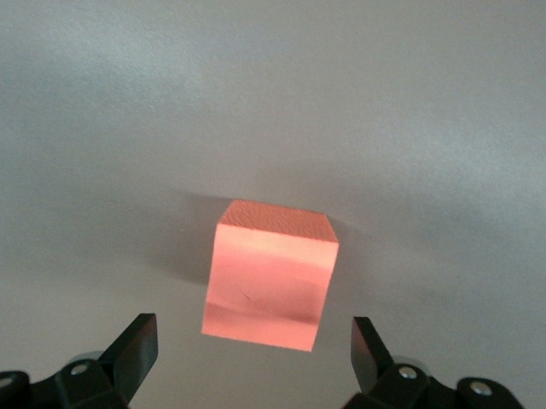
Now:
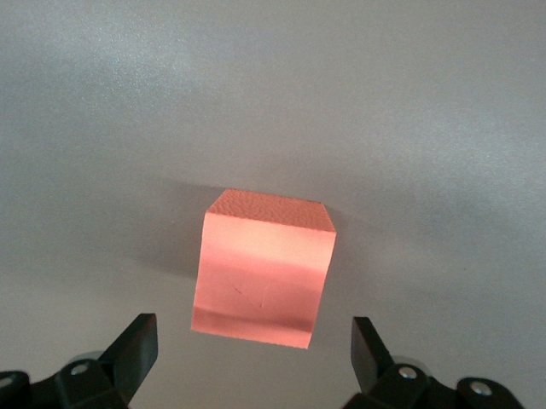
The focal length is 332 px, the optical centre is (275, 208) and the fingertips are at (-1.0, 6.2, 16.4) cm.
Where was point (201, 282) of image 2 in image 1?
[212, 288]
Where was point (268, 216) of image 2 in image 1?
[275, 226]
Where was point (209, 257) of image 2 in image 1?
[220, 265]
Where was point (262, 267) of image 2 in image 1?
[270, 275]
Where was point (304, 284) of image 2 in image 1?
[308, 291]
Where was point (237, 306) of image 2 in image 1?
[245, 311]
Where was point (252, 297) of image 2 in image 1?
[260, 303]
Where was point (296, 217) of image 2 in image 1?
[301, 228]
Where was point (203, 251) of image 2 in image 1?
[214, 260]
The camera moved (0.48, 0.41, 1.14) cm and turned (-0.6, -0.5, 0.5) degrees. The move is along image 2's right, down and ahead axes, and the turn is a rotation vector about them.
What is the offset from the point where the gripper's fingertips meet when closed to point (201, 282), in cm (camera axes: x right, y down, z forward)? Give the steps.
Match in image 1: (212, 288)
Lens distortion: small
Corrected for the turn = (212, 288) rotated by (0.6, 0.5, -0.5) degrees = (216, 285)
Disparity in x = 216 − 201 = 15 px
Pixels from centre = 216 − 275 = -59 px
Depth = (focal length × move right − pixels from centre × move ahead) / disparity = (332 × 0.48 − (-59) × 1.14) / 15 = (159.36 − (-67.26)) / 15 = 226.62 / 15 = 15.1 cm
Right of the camera = (x − centre x) × depth / focal length = (201 − 275) × 15.1 / 332 = -3.4 cm
Down from the camera = (y − centre y) × depth / focal length = (282 − 208) × 15.1 / 332 = 3.4 cm
From the fingertips = (right, down, depth) − fingertips = (-3.4, 3.4, 15.1) − (-1.0, 6.2, 16.4) = (-2.4, -2.8, -1.3) cm
Between the fingers? no
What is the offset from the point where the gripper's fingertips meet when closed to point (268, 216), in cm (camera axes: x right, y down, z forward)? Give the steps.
Match in image 1: (275, 226)
Lens distortion: small
Corrected for the turn = (275, 226) rotated by (0.6, 0.5, -0.5) degrees = (278, 223)
Disparity in x = 278 − 268 = 10 px
Pixels from centre = 278 − 275 = 3 px
Depth = (focal length × move right − pixels from centre × move ahead) / disparity = (332 × 0.48 − 3 × 1.14) / 10 = (159.36 − 3.42) / 10 = 155.94 / 10 = 15.6 cm
Right of the camera = (x − centre x) × depth / focal length = (268 − 275) × 15.6 / 332 = -0.3 cm
Down from the camera = (y − centre y) × depth / focal length = (216 − 208) × 15.6 / 332 = 0.4 cm
From the fingertips = (right, down, depth) − fingertips = (-0.3, 0.4, 15.6) − (-1.0, 6.2, 16.4) = (0.7, -5.8, -0.8) cm
Between the fingers? no
